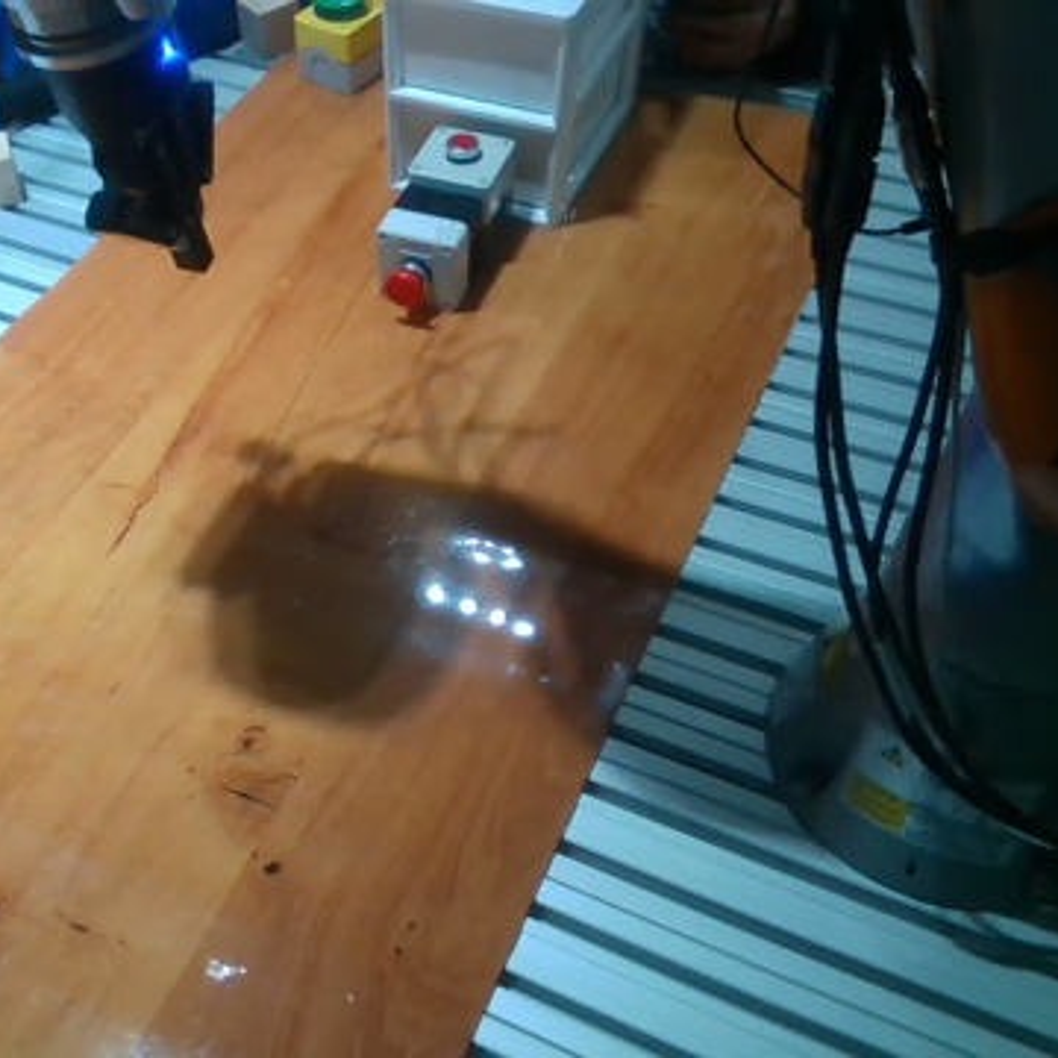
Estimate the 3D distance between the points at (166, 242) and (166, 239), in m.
0.002
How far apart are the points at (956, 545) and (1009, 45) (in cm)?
28.5
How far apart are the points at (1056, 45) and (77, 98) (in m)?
0.463
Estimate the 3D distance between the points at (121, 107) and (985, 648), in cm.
51.8
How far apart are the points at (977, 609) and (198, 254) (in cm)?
48.3
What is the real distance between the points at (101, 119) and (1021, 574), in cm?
52.3
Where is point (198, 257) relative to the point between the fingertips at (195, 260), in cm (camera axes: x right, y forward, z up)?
0.4, -2.0, -0.2
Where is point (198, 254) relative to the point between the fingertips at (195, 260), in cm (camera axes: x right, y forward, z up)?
0.4, -2.1, -0.1
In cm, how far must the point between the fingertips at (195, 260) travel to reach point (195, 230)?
2.3
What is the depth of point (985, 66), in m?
0.479
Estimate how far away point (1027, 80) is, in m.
0.470
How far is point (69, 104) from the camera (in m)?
0.716
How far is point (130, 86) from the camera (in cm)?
70.3
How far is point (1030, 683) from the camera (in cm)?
66.0
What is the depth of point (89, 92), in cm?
70.3
